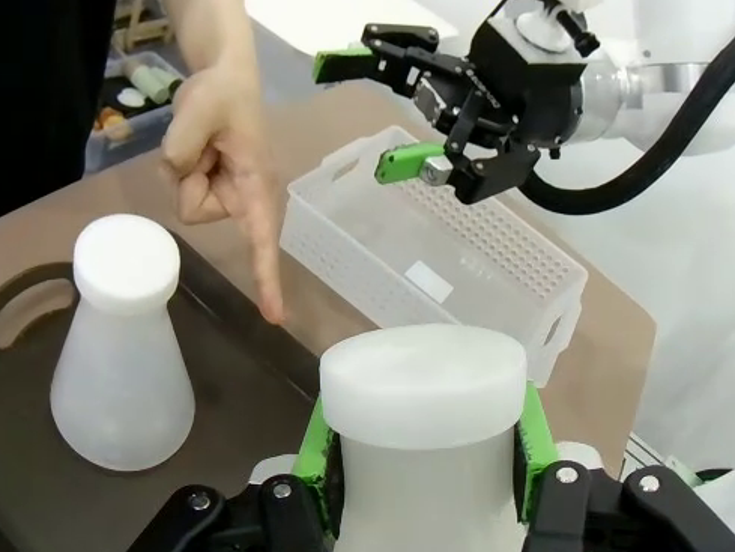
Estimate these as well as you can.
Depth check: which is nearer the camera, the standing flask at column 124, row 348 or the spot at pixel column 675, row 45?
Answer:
the standing flask at column 124, row 348
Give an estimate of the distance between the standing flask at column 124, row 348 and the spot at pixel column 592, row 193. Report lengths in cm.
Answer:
about 32.2 centimeters
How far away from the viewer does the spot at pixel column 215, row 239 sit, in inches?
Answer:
about 20.0 inches
